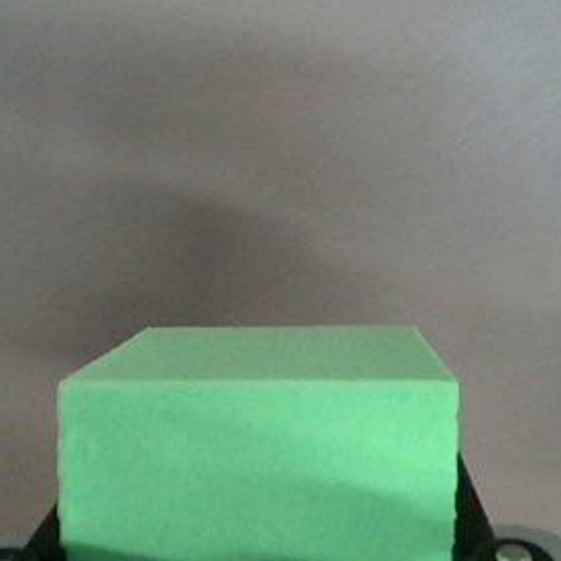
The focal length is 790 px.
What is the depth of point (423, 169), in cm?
29.0
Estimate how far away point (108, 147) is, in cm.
29.7
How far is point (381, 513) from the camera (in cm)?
11.1
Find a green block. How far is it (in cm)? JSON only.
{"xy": [257, 476], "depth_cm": 11.1}
